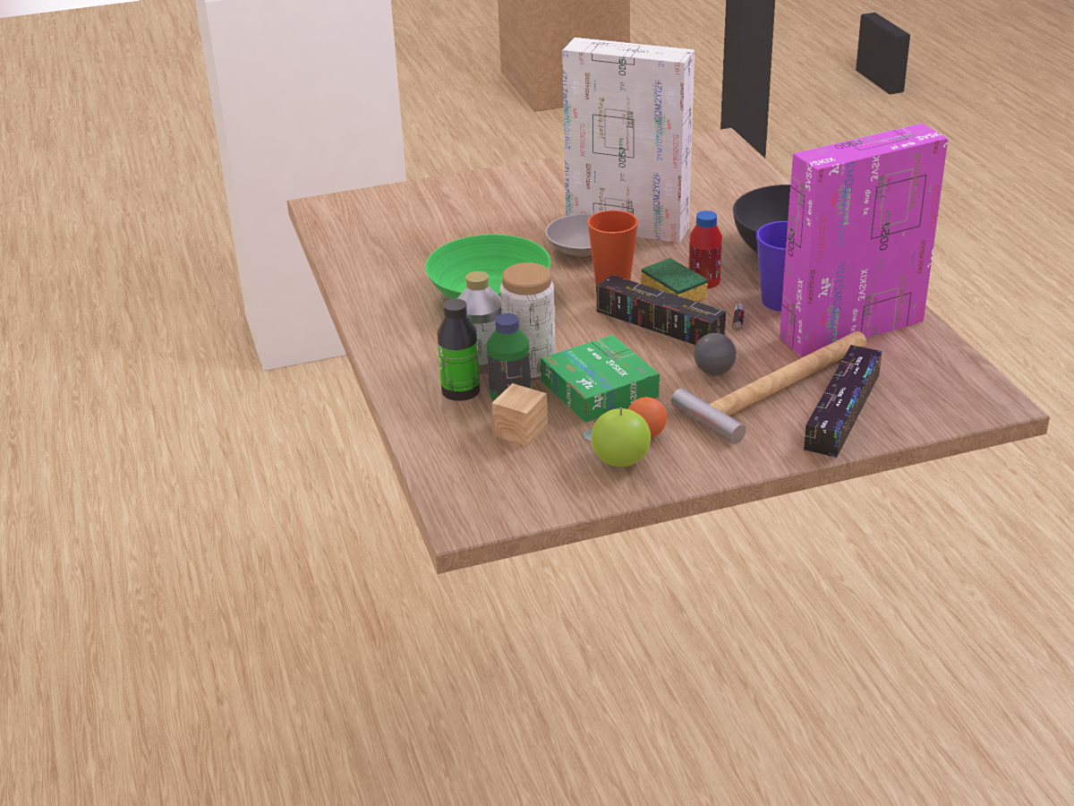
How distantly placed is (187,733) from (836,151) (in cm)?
155.6

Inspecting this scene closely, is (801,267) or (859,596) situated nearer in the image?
(801,267)

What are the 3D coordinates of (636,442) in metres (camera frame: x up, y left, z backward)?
(-0.048, -0.120, -1.782)

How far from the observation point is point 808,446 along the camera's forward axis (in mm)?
1831

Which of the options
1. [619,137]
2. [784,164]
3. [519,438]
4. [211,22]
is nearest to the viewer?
[519,438]

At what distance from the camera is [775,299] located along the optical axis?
2.11 meters

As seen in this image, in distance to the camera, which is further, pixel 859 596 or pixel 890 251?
pixel 859 596

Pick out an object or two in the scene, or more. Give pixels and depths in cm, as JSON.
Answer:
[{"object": "box", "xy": [599, 377], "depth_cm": 192.1}]

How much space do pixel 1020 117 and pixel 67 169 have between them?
306.6 cm

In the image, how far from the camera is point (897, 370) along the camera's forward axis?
6.506ft

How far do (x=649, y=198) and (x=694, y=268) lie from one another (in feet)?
0.56

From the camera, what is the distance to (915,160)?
1925 mm

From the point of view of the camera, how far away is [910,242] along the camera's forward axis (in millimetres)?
1996

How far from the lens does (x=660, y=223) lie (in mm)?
2293

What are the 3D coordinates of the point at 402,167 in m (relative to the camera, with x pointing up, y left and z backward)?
(0.555, 0.317, -3.478)

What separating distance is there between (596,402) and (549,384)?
94 mm

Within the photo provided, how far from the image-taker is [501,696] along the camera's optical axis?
8.876 feet

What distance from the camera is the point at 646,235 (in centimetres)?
231.4
